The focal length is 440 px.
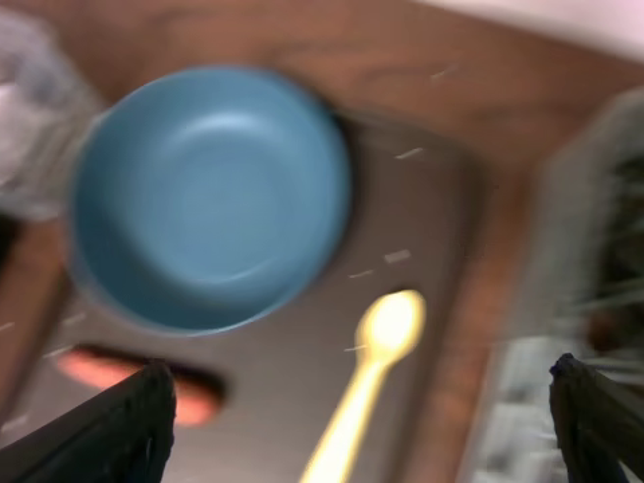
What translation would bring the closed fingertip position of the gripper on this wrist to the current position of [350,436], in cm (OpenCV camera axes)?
(1.4, 10.3, 21.1)

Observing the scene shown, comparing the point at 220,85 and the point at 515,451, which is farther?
the point at 220,85

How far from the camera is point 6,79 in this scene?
358mm

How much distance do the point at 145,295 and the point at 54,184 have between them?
121mm

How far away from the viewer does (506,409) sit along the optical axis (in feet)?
0.821

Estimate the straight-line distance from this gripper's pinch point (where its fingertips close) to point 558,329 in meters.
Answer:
0.178

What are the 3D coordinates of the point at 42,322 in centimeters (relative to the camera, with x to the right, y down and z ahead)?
(-22.0, 6.4, 35.9)

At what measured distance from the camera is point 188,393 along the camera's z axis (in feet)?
1.020

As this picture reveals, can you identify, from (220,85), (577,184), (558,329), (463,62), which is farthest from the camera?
(463,62)

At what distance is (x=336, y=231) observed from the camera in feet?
1.150

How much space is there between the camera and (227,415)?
1.072 feet

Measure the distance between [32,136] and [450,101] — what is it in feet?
1.066

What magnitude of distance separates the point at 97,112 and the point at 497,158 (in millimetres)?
338

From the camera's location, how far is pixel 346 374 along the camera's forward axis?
32.3cm

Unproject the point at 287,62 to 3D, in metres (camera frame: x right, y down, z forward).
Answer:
(-0.030, -0.162, 0.395)

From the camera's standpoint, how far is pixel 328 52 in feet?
1.289

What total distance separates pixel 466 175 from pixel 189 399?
26.9cm

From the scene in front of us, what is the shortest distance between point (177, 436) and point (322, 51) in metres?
0.340

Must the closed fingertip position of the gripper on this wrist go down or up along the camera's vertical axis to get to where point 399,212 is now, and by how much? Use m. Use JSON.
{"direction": "up", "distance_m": 0.058}

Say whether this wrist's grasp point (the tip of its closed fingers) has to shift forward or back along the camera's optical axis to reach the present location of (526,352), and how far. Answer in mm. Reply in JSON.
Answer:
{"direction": "forward", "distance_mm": 157}

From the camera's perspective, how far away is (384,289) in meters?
0.335

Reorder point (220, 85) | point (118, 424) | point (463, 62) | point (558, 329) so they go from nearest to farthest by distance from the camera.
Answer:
1. point (118, 424)
2. point (558, 329)
3. point (220, 85)
4. point (463, 62)

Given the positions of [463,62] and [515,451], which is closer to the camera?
[515,451]

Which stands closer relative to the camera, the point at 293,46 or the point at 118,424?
the point at 118,424

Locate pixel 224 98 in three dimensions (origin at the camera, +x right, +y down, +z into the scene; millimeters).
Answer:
(-77, -115, 356)

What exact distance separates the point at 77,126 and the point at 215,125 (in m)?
0.108

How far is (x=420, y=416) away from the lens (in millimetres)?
309
